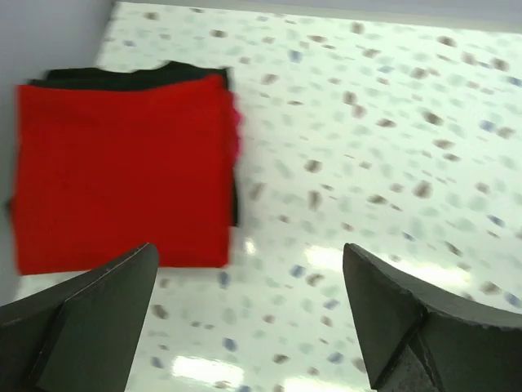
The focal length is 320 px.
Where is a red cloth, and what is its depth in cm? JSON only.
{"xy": [112, 180], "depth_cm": 34.0}
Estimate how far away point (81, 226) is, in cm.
33.3
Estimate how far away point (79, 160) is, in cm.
34.8
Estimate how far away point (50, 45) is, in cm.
41.9
